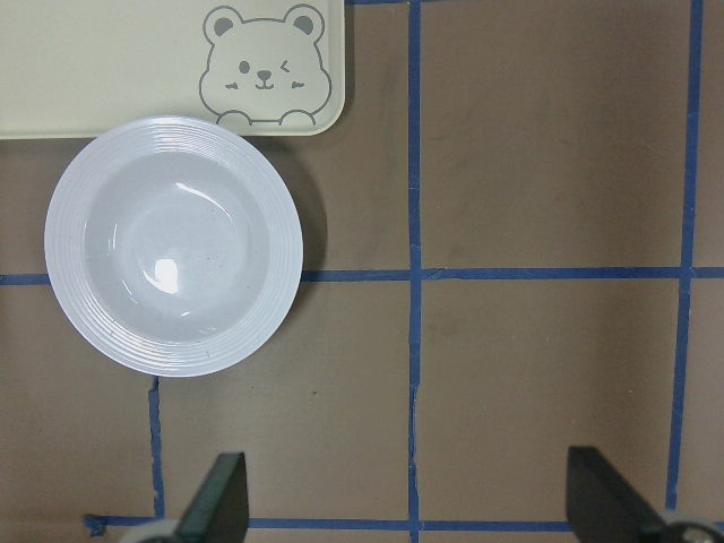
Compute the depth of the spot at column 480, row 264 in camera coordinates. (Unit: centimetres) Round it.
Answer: 47
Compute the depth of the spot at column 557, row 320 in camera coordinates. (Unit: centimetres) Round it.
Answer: 47
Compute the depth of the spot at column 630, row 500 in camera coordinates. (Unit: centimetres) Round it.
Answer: 12
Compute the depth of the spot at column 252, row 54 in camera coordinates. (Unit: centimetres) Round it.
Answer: 46
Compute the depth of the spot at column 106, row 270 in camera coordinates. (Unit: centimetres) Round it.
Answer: 47
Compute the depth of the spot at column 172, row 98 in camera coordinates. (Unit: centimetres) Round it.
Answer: 46
